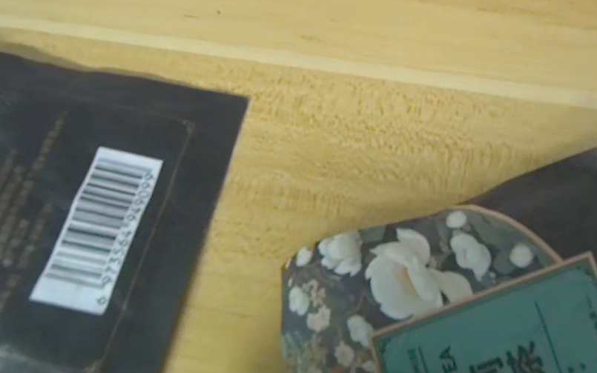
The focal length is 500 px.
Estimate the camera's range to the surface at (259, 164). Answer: Close to 0.126 metres.
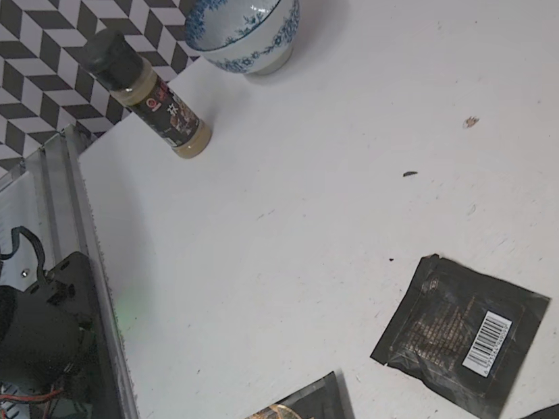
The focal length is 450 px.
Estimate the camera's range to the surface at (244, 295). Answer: Close to 0.357 metres.
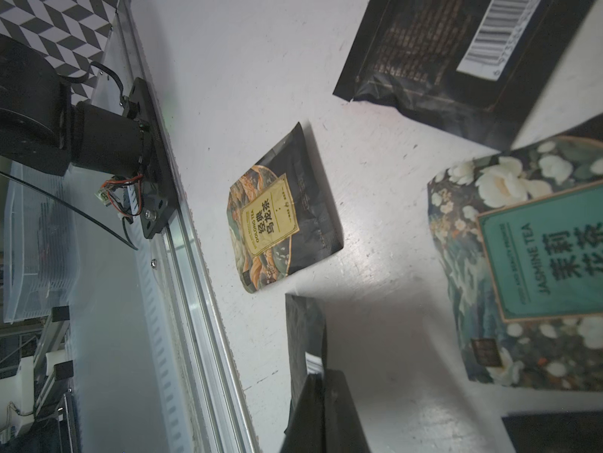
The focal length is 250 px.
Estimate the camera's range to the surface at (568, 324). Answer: Close to 0.079 metres.
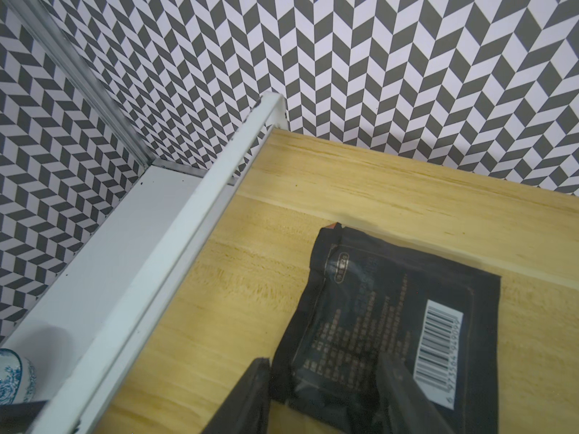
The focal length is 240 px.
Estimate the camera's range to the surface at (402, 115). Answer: Close to 0.325 metres.
